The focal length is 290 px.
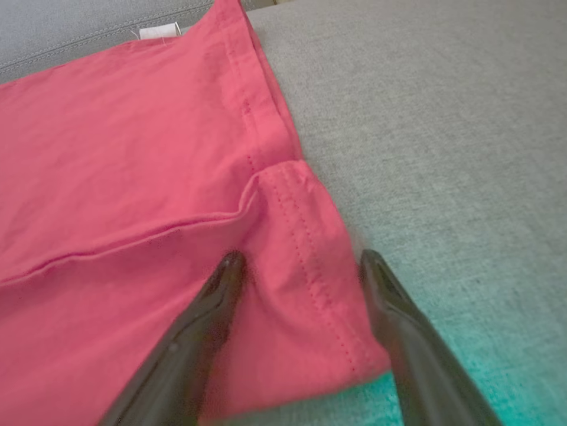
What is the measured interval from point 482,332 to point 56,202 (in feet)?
0.564

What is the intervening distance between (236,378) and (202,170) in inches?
3.11

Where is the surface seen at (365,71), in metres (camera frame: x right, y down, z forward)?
(0.045, -0.078, 0.164)

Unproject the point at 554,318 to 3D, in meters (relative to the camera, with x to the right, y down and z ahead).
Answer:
(0.084, 0.032, 0.082)

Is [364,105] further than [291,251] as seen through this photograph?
Yes

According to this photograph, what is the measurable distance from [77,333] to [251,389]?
64 millimetres

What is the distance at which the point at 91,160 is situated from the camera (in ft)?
0.471

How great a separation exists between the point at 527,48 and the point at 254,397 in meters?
0.224

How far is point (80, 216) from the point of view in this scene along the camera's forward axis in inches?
4.83

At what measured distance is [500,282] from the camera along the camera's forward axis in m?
0.090

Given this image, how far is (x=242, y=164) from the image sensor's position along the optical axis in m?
0.117

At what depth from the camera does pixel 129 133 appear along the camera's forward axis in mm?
151

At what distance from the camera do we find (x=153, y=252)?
103mm

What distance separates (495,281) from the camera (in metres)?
0.091

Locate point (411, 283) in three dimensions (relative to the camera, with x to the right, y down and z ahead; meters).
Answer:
(0.043, 0.023, 0.094)

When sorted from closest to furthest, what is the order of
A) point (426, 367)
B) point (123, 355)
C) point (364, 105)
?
point (426, 367) → point (123, 355) → point (364, 105)

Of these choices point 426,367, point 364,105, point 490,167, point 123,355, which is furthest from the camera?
point 364,105

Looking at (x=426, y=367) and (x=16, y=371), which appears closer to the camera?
(x=426, y=367)

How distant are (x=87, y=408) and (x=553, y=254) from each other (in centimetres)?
15.8

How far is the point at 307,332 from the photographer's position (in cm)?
8.5

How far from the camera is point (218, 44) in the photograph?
186 millimetres

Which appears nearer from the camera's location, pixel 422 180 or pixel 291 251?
pixel 291 251

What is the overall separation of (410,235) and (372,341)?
0.137 ft
